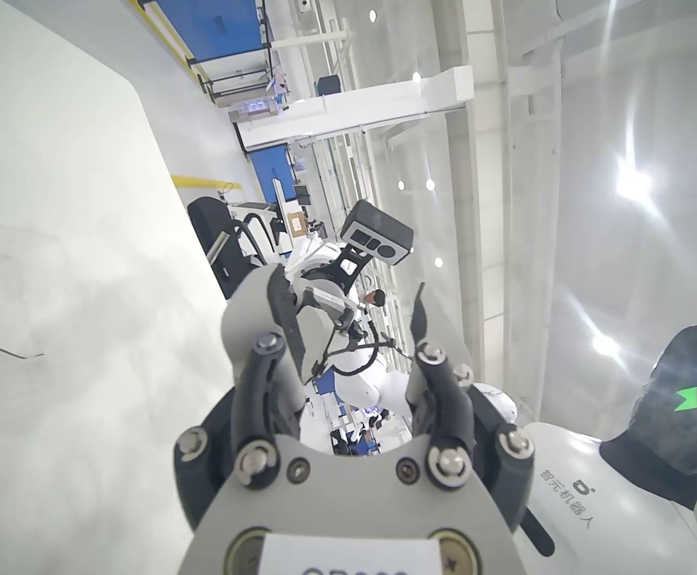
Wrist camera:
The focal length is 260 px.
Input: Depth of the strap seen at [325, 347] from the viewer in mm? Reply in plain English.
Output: Roughly 185 millimetres from the viewpoint.
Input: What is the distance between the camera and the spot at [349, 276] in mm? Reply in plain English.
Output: Around 310 millimetres.
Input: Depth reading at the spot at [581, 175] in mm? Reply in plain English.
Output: Depth: 2648 millimetres.
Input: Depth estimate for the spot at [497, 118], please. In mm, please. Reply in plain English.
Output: 3321 millimetres, roughly.
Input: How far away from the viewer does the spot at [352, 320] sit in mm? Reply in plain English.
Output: It's 255 millimetres away.
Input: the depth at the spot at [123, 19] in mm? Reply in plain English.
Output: About 1734 millimetres from the camera.
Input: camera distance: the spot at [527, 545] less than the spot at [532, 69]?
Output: Yes
